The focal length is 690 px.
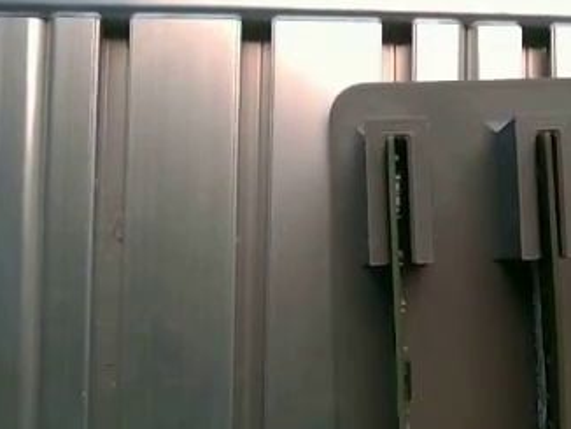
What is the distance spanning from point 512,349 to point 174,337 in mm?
92

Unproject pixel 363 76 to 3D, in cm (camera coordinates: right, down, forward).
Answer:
(2.2, -3.9, 19.4)

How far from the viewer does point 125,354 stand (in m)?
0.197

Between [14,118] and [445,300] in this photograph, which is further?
[14,118]

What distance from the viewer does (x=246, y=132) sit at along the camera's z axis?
19.9 centimetres

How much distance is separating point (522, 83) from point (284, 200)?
73 millimetres

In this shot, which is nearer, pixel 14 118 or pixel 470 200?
pixel 470 200

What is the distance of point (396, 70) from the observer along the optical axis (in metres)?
0.197

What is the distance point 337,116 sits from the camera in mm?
189

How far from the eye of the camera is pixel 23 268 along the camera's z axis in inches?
7.94

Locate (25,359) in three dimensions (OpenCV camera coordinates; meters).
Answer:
(-0.071, 0.040, 0.200)

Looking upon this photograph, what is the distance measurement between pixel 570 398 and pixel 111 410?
0.411 feet

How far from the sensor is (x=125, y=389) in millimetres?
196

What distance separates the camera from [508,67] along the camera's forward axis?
191 millimetres

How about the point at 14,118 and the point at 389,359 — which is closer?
the point at 389,359

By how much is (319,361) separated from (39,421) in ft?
0.259

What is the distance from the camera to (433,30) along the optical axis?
194mm

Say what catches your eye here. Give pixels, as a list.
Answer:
- ram [400,324]
